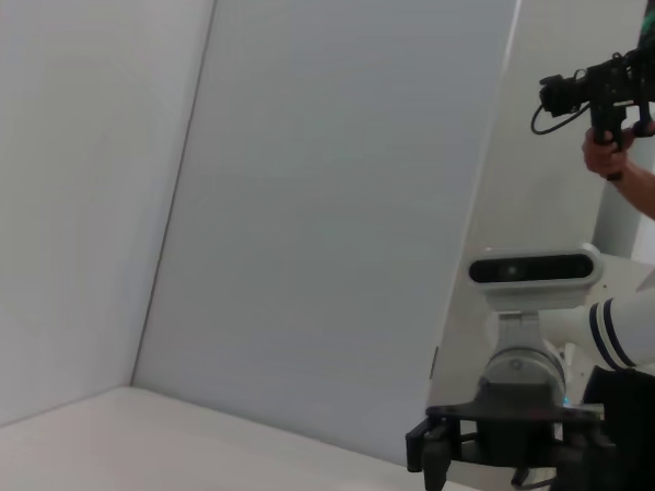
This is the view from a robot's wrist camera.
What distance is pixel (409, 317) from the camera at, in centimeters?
84.2 centimeters
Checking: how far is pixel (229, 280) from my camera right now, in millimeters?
877 millimeters
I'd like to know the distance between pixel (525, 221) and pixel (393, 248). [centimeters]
93.8 centimeters
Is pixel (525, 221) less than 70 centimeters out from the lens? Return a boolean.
false
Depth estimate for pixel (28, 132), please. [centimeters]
58.2 centimeters
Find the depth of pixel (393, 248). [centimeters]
84.4 centimeters
